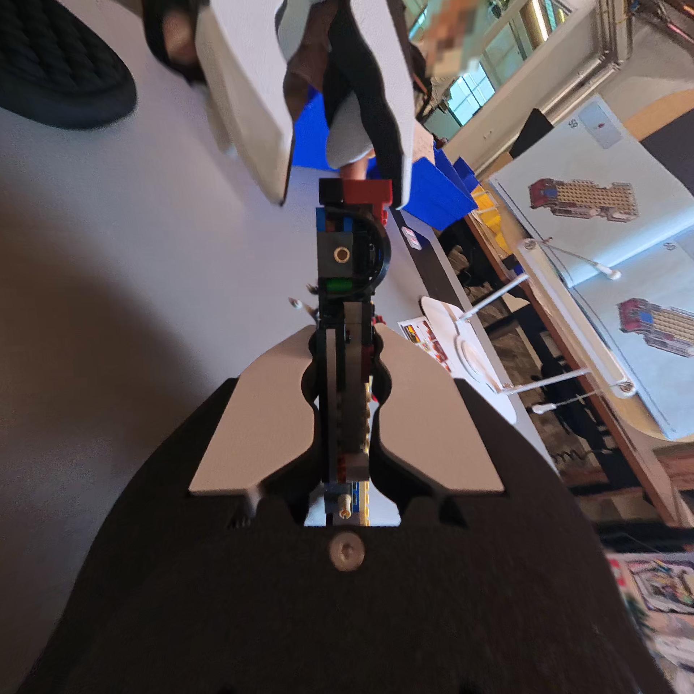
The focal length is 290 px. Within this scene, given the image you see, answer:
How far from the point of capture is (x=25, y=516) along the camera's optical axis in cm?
10.9

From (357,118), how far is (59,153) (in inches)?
7.47

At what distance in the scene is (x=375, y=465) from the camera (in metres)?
0.08

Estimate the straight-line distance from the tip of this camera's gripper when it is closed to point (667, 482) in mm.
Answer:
2188

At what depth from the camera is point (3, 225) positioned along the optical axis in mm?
147

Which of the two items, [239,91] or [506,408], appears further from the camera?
[506,408]

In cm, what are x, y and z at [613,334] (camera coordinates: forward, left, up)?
(31.9, -29.2, 1.4)

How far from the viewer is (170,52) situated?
0.11 metres

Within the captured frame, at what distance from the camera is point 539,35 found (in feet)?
13.76

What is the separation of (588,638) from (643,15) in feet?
20.13

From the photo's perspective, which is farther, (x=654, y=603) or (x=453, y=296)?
(x=453, y=296)

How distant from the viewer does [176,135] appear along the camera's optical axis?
26.5 cm

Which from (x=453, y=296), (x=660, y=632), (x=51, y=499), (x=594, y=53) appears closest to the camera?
(x=51, y=499)

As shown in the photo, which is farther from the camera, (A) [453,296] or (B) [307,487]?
(A) [453,296]

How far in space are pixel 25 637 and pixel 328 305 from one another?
0.15 metres

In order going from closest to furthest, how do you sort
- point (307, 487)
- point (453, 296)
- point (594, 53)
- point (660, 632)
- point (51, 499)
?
1. point (307, 487)
2. point (51, 499)
3. point (660, 632)
4. point (453, 296)
5. point (594, 53)

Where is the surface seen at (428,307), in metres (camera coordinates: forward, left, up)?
(0.462, -0.130, 0.062)

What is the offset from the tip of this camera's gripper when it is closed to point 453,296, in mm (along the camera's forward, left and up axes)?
(445, -216, 94)

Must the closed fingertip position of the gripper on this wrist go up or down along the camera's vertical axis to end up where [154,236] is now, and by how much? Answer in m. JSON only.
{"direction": "up", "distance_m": 0.068}

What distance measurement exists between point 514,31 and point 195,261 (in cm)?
675.5

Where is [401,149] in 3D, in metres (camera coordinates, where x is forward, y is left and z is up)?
(0.133, -0.025, 0.090)

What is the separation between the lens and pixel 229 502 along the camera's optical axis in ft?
0.20

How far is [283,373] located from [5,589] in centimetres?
12.1

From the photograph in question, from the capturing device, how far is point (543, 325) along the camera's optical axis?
1.61 meters

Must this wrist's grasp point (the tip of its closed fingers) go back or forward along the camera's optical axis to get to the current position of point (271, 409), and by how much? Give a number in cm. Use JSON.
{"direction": "back", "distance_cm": 6.2}

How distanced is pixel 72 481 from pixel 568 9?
5974 millimetres

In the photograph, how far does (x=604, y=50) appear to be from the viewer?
3.62m
